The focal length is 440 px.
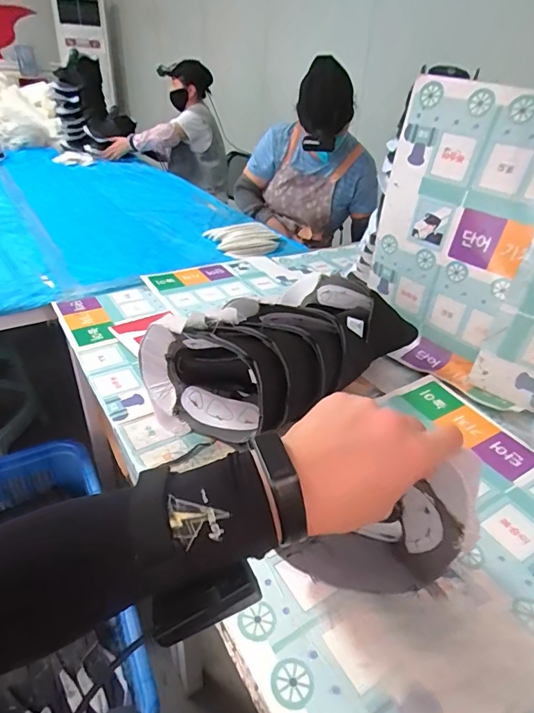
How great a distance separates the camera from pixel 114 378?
78.3cm

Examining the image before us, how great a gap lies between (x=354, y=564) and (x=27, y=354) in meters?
1.320

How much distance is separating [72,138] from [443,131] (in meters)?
2.365

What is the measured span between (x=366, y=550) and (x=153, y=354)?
1.407ft

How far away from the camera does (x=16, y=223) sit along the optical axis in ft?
4.612

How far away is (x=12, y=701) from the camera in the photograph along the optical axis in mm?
884

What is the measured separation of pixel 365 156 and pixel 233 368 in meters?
1.280

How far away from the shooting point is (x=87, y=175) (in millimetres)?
2183

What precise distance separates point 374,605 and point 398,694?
7.9 cm

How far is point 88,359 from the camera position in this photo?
2.796 feet

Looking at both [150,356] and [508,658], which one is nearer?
[508,658]

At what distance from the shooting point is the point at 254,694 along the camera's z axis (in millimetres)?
408

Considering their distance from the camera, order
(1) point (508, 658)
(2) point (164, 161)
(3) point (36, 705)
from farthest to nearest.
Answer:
(2) point (164, 161), (3) point (36, 705), (1) point (508, 658)

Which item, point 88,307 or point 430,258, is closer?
point 430,258

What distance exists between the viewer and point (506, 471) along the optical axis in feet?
2.133

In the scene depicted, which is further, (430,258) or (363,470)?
(430,258)

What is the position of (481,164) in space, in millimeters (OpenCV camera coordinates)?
(356, -319, 724)

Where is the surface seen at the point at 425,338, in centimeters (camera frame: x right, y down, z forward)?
(33.1, -3.8, 91.0)

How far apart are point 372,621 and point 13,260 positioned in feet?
3.900

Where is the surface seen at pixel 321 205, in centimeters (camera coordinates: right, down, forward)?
(20.8, -57.8, 167.1)

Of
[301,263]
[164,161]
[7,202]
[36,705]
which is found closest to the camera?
[36,705]

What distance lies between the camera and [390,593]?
18.76 inches

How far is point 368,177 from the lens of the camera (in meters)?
1.665
